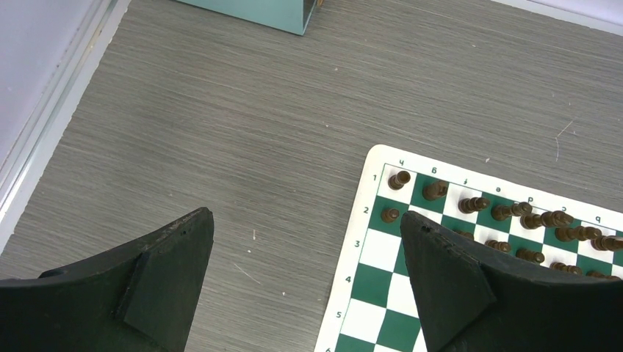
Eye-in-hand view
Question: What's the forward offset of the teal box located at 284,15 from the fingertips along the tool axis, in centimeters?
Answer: That'd be 28.0 centimeters.

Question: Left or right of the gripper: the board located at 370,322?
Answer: The board located at 370,322? right.

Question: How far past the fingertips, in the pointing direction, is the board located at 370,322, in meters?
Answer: Approx. 0.010 meters.

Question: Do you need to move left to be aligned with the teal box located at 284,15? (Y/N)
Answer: Y

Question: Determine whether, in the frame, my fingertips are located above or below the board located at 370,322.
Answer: The fingertips appear above the board located at 370,322 in the frame.

